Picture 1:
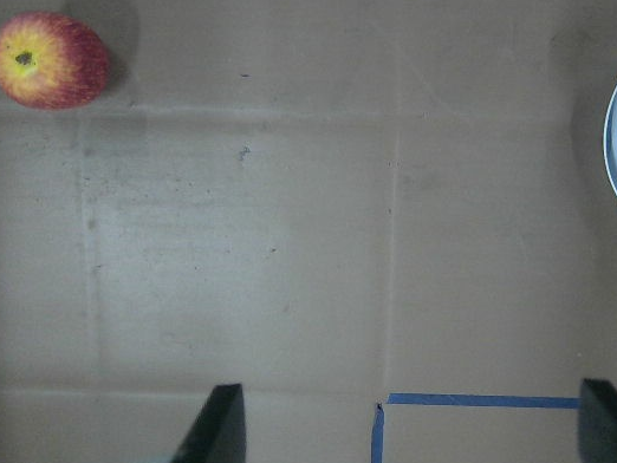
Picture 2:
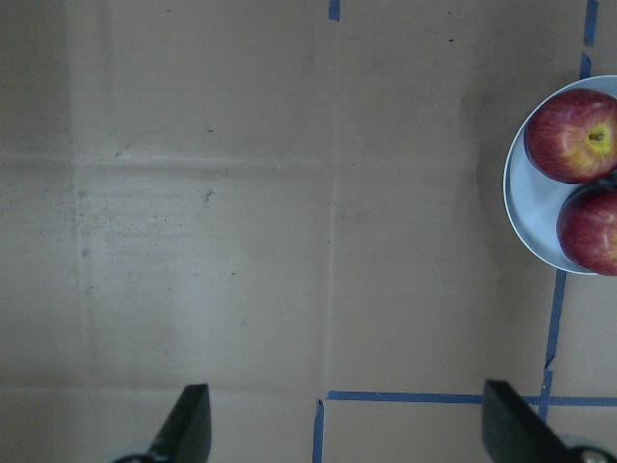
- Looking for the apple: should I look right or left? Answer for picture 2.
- Right
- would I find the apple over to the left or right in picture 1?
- Left
